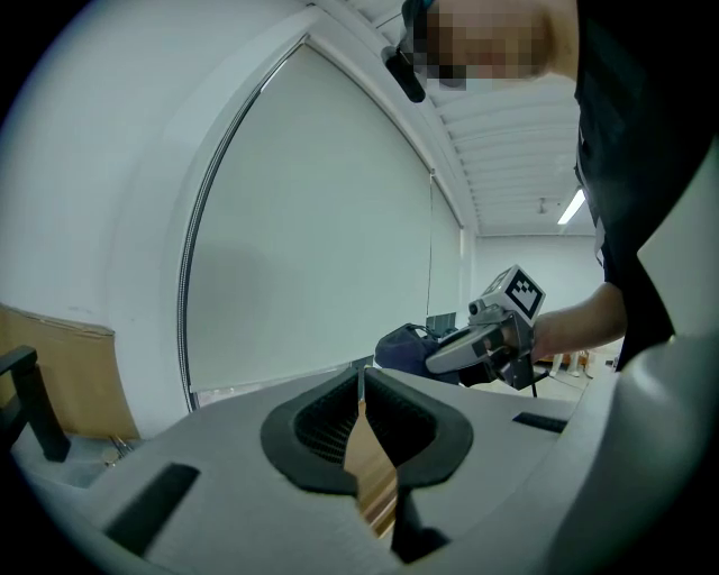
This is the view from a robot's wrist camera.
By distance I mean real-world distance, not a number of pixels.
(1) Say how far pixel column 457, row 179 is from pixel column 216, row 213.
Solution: 255.4 centimeters.
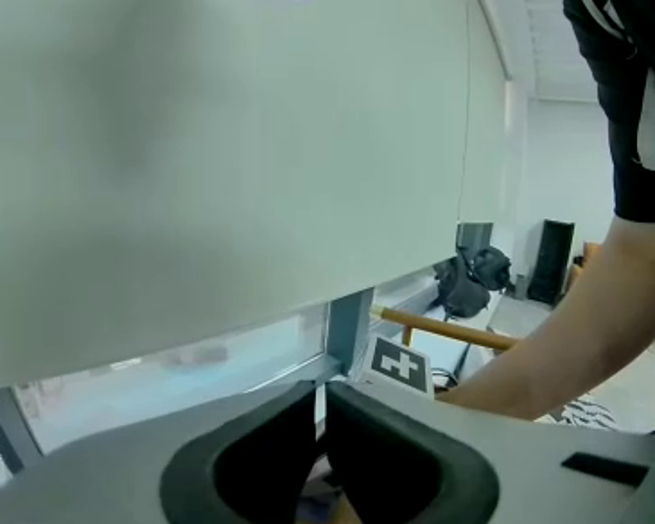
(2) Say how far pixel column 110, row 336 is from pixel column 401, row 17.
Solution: 106.6 centimeters.
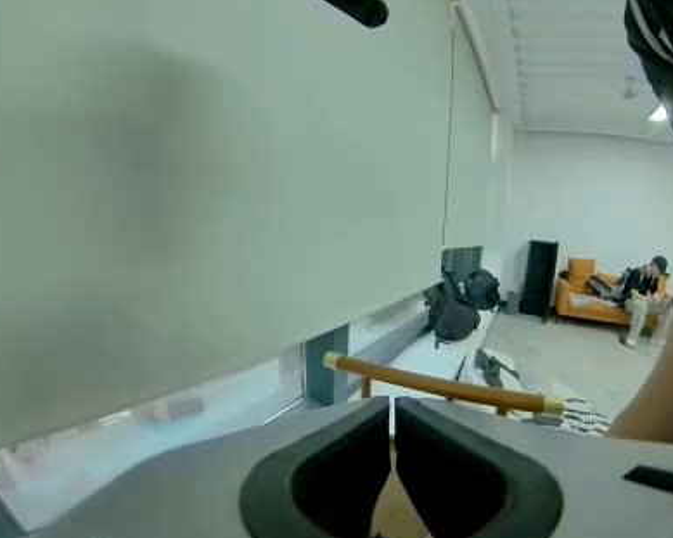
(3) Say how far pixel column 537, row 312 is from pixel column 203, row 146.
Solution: 374.6 centimeters.
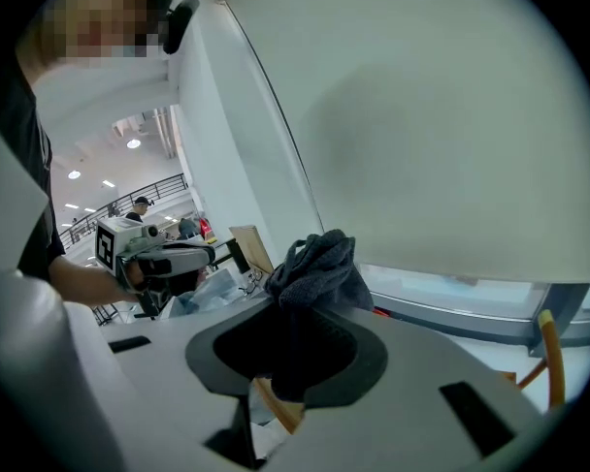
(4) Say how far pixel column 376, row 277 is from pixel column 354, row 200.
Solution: 66.4 centimeters.
